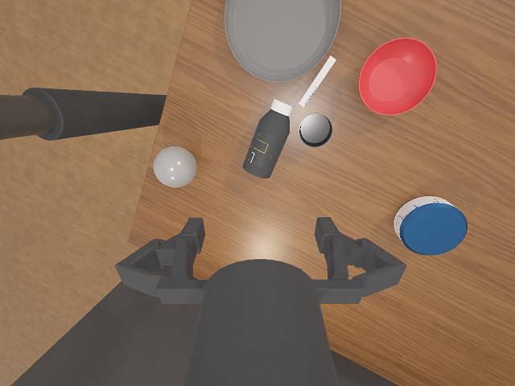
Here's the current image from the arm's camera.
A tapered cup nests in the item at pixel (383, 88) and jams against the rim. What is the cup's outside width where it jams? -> 8.3 centimetres
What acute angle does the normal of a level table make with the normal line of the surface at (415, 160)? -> 0°
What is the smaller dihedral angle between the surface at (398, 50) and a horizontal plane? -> 43°
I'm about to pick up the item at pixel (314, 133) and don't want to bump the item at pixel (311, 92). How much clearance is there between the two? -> 1.2 centimetres
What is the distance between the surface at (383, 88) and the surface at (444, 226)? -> 20.9 centimetres
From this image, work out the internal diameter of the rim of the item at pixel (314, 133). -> 4.3 centimetres
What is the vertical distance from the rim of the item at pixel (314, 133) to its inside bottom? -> 2.7 centimetres
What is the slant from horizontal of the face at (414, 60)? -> 39°
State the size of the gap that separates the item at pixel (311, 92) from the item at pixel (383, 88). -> 3.4 centimetres
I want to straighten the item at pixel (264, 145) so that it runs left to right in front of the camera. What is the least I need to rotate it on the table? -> 68°
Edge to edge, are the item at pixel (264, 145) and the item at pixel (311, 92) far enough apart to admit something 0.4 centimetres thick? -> yes
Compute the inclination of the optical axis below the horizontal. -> 66°
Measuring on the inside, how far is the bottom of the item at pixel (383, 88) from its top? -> 2.4 centimetres
